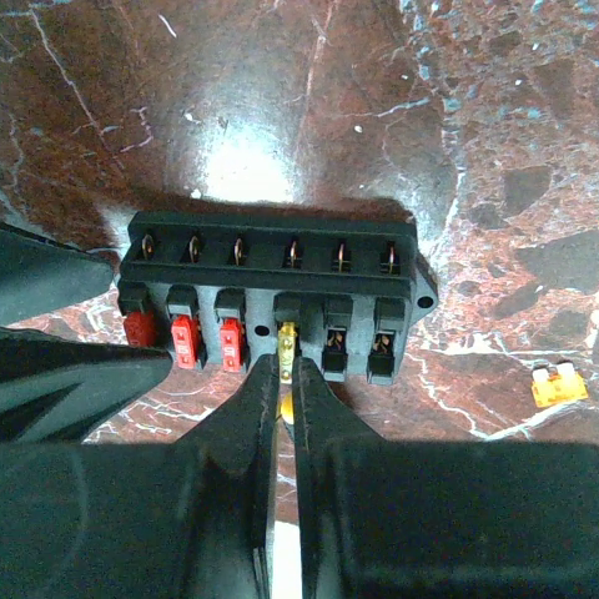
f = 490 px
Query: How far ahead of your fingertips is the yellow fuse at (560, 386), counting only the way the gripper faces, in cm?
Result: 1.5 cm or so.
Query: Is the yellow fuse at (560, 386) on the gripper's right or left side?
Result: I'm going with right.
